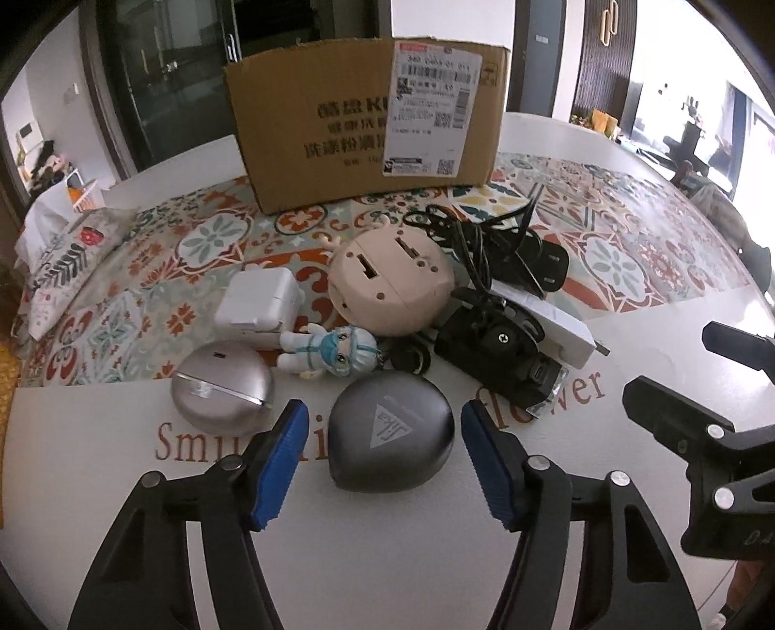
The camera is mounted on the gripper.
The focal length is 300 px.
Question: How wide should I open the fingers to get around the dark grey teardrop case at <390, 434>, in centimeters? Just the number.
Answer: 5.2

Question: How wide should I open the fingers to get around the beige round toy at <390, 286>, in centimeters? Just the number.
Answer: 6.9

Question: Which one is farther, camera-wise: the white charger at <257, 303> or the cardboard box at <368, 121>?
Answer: cardboard box

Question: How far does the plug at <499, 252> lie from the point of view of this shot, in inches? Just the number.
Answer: 5.8

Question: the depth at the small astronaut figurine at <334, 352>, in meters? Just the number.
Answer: 0.140

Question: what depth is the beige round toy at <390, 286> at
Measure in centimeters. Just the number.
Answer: 15.1

